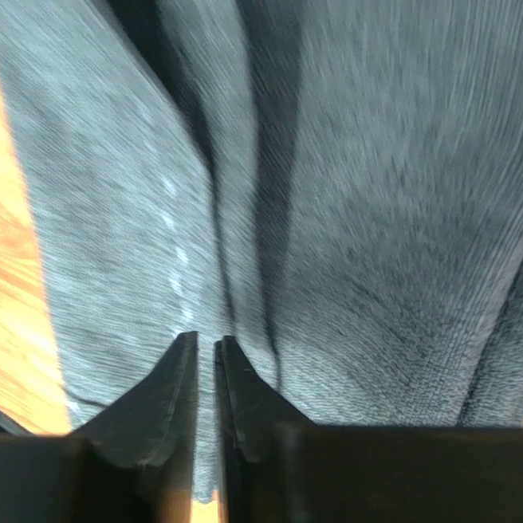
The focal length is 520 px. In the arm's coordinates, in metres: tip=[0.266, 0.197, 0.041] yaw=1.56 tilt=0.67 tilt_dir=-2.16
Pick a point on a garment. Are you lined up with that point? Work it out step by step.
Garment: at (320, 168)
Going straight down, the gripper lands at: (232, 318)
Error right in the picture ≈ 0.023 m
Error up in the picture ≈ 0.051 m
Picture right, in the arm's axes = (cos(yaw), sin(yaw)) = (cos(1.56), sin(1.56)) = (0.011, 1.000)
Picture up, in the arm's axes = (-sin(yaw), cos(yaw)) = (-1.000, 0.011)
Move = error right · picture right + error up · picture up = 0.023 · (0.011, 1.000) + 0.051 · (-1.000, 0.011) = (-0.051, 0.024) m
Goal = tip + move = (0.266, 0.197) + (-0.051, 0.024) = (0.215, 0.221) m
Distance to move = √((-0.051)² + 0.024²) = 0.056 m
Lined up (within 0.02 m)? 0.056 ≥ 0.02, so no
